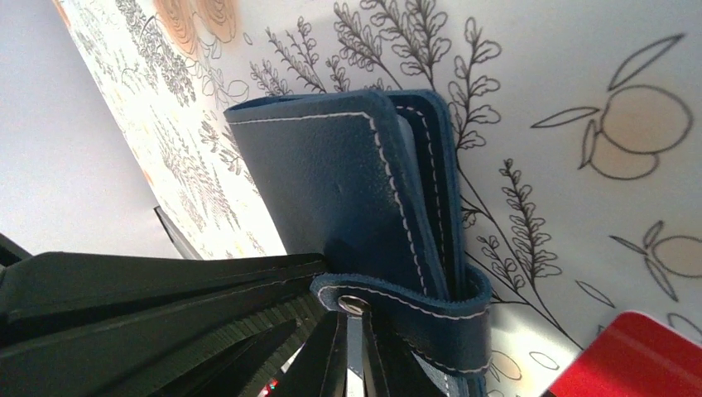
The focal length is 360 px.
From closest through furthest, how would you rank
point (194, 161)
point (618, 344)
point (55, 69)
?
point (618, 344), point (194, 161), point (55, 69)

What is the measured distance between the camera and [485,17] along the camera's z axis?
0.175ft

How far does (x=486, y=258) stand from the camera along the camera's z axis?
0.08m

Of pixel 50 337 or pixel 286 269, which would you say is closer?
pixel 50 337

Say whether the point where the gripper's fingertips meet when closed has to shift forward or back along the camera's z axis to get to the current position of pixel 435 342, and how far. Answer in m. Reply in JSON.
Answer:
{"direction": "back", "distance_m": 0.017}

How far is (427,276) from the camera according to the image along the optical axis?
7.2 centimetres

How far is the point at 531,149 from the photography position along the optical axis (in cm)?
5.8

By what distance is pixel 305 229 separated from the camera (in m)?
0.11

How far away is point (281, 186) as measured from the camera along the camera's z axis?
0.10 meters

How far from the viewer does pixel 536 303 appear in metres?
0.07

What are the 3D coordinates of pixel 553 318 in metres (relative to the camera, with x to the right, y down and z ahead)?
(0.041, 0.024, 0.072)

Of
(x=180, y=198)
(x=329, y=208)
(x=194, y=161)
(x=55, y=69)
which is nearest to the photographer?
(x=329, y=208)

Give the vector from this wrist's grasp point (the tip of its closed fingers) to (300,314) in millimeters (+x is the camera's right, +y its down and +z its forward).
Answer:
(-17, -2, 5)

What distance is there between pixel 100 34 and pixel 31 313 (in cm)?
27.0

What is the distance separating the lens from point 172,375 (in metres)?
0.08

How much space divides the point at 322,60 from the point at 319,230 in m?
0.04

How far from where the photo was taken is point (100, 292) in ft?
0.28

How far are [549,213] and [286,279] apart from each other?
0.07 metres

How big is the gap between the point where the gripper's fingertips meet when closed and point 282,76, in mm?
75

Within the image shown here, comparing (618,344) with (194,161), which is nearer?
(618,344)

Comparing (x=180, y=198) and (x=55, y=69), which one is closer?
(x=180, y=198)

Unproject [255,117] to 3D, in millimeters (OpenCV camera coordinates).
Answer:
(-26, -22, 94)

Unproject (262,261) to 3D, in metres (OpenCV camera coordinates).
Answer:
(-0.026, 0.017, 0.101)

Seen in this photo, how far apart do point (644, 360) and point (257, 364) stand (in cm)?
9.2

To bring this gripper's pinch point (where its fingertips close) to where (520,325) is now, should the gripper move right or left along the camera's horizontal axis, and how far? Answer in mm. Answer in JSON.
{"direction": "right", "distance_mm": 36}

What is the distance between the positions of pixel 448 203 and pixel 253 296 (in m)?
0.06
